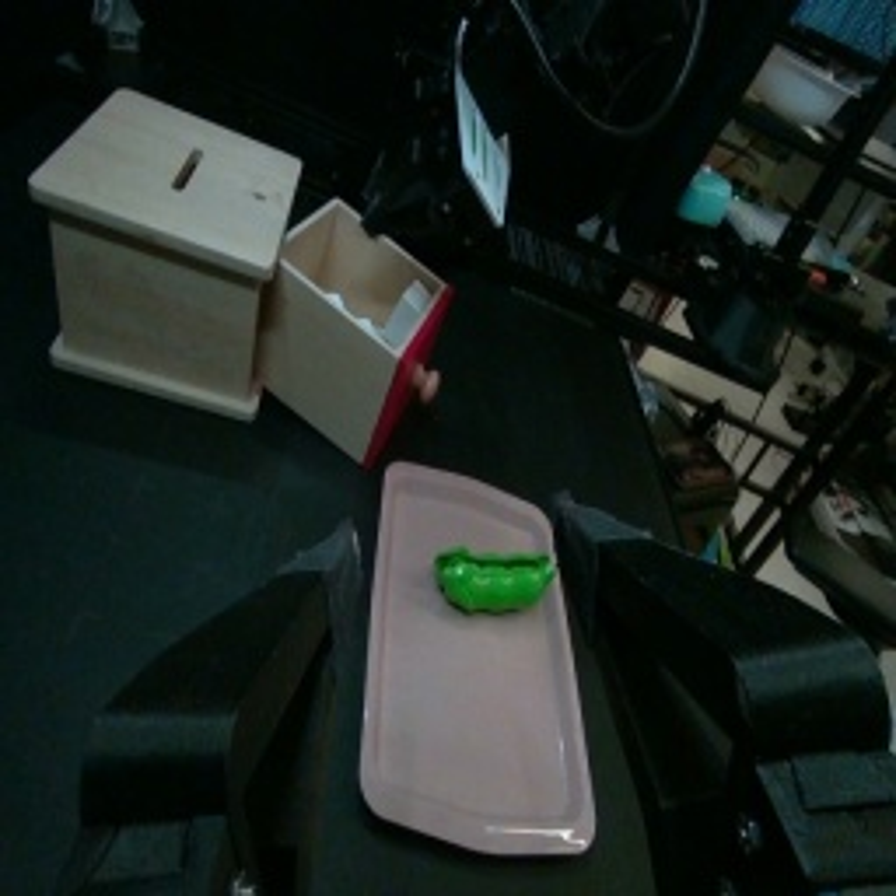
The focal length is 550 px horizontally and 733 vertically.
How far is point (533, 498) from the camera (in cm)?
50.8
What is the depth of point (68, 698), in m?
0.29
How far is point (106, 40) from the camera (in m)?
0.69
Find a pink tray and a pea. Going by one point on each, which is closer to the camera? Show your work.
Pink tray: at (474, 754), depth ≈ 34.7 cm
Pea: at (495, 579), depth ≈ 39.1 cm
Depths: 34.7 < 39.1
Answer: pink tray
